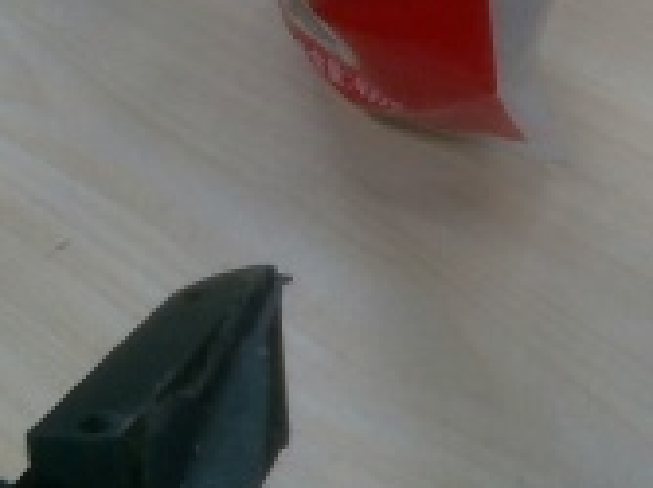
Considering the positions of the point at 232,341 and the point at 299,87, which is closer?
the point at 232,341

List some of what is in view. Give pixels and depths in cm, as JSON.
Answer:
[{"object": "pouch", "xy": [408, 5], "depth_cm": 13.7}]

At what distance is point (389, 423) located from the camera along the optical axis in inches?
5.87

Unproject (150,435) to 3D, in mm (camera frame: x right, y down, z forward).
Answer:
(-13, 15, 70)

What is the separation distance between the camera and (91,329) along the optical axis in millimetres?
174

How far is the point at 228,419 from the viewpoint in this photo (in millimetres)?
84

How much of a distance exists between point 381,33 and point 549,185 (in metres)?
0.053

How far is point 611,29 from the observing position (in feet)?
0.647

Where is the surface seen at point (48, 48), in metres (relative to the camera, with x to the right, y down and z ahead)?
(-0.067, -0.048, 0.229)

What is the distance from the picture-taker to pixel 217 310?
0.089m

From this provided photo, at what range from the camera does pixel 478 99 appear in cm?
14.5

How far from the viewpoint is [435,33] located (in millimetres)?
139

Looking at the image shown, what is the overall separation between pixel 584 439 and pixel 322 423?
4.6cm

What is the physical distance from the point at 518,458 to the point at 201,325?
0.247 ft

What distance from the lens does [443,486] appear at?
0.460 ft

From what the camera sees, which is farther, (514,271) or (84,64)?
(84,64)

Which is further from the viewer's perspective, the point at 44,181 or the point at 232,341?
the point at 44,181
